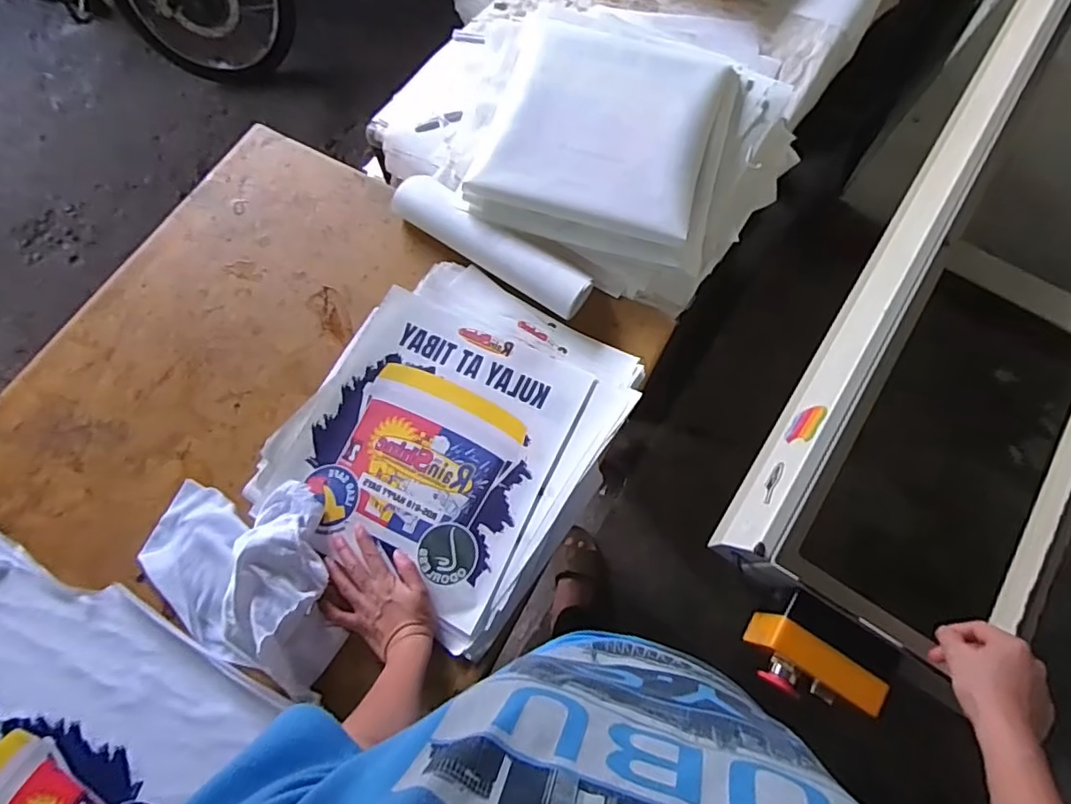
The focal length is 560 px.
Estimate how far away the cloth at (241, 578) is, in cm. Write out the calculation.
Opposite edges: (295, 481), (295, 701)
Physical size ≈ 25.4 cm
Size in the image = 701 - 481 = 220 px
Distance = focal length × physical size / size in the image = 560 × 25.4 / 220 = 64.7 cm
